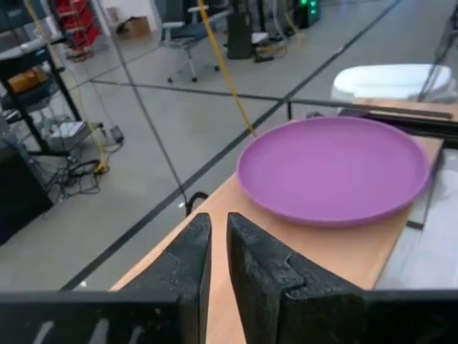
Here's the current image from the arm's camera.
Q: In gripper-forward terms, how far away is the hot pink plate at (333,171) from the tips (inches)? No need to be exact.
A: 9
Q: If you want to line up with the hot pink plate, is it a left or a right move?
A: right
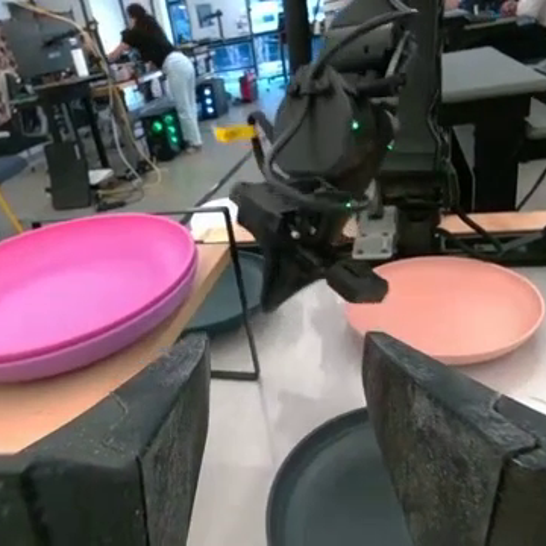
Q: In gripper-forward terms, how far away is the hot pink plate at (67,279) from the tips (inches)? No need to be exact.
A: 10
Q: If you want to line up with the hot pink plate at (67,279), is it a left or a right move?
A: left
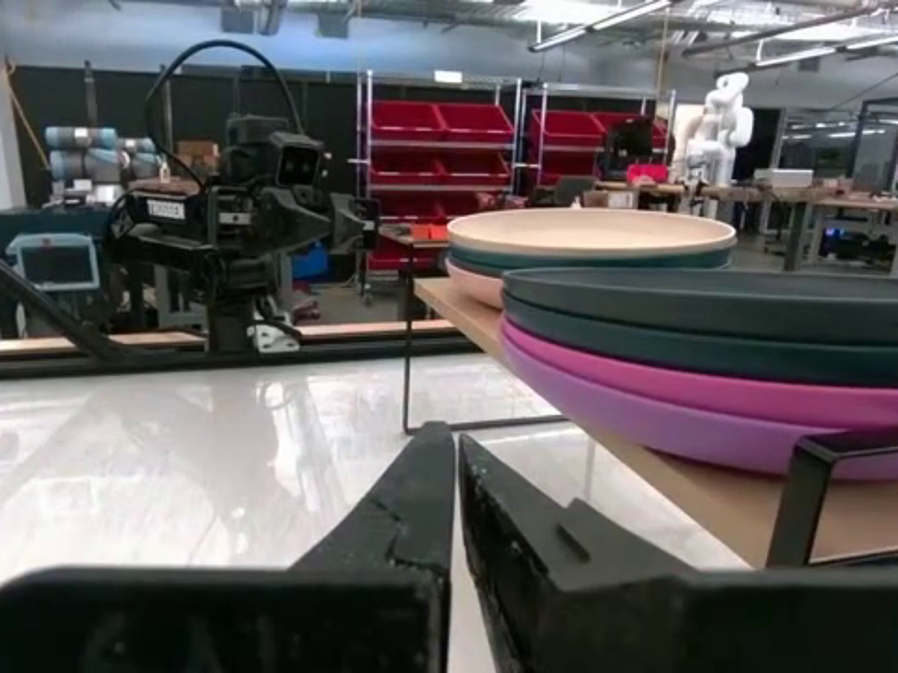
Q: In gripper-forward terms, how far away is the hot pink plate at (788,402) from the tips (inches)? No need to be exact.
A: 3
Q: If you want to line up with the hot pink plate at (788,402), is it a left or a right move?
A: right
